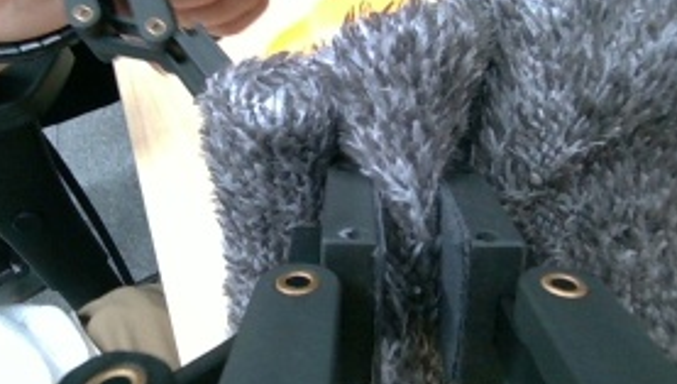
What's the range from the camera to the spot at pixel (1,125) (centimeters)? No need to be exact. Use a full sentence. The spot at pixel (1,125) lies at roughly 35 centimeters from the camera.
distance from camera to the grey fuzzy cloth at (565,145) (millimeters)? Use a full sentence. In this image, the depth of the grey fuzzy cloth at (565,145) is roughly 85 millimeters.
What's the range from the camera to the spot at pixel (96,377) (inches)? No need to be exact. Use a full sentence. The spot at pixel (96,377) sits 2 inches from the camera.
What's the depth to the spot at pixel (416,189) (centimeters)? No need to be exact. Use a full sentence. The z-distance from the camera to the spot at pixel (416,189) is 8 centimeters.
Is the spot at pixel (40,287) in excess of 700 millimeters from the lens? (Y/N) Y
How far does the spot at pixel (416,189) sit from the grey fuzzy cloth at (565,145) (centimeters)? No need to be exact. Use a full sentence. As the crow flies, the grey fuzzy cloth at (565,145) to the spot at pixel (416,189) is 3 centimeters.
